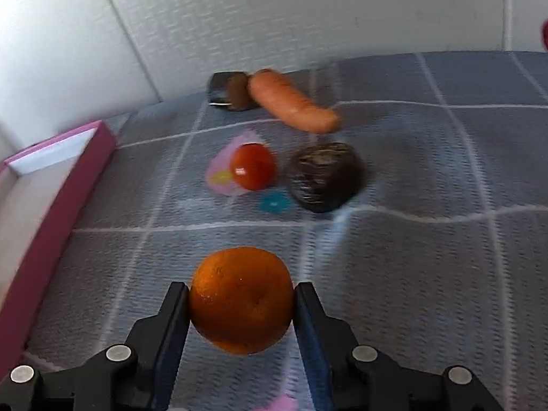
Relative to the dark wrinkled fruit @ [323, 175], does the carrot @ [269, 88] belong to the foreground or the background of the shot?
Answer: The background
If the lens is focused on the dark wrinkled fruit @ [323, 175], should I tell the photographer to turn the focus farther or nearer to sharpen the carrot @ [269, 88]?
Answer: Farther
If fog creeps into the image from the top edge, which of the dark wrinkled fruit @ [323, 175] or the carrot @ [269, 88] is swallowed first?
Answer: The carrot
